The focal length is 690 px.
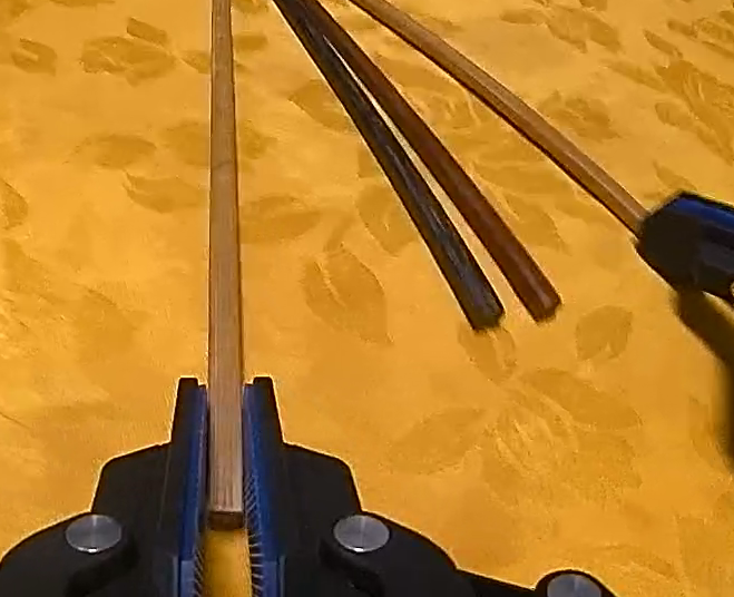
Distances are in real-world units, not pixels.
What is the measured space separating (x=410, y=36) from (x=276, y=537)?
212 millimetres

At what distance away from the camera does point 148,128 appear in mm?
189

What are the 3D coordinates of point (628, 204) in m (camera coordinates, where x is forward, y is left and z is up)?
(0.205, -0.084, 0.027)

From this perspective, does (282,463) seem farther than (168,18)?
No

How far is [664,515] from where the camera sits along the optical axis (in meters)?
0.14

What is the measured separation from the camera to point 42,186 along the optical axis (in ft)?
0.55

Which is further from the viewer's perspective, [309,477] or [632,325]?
[632,325]

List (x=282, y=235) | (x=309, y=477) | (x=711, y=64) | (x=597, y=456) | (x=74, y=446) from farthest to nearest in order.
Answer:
(x=711, y=64), (x=282, y=235), (x=597, y=456), (x=74, y=446), (x=309, y=477)

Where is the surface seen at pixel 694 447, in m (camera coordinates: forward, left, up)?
(0.155, -0.083, -0.037)

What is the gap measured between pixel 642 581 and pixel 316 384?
0.09m

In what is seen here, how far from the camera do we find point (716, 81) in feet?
0.93

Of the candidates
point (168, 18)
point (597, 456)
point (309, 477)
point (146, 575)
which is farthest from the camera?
point (168, 18)

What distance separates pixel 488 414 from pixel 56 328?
9.8 centimetres

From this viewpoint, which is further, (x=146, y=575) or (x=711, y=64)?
(x=711, y=64)

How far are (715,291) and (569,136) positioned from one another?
83mm

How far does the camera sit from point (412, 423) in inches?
5.74

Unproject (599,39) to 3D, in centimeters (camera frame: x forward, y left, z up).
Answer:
(28.0, -10.9, 11.0)

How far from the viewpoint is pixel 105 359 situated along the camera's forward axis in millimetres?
140

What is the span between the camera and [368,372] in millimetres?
152

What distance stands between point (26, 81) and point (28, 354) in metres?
0.11

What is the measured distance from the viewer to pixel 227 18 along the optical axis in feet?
0.78

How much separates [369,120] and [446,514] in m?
0.12

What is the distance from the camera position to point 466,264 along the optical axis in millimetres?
171
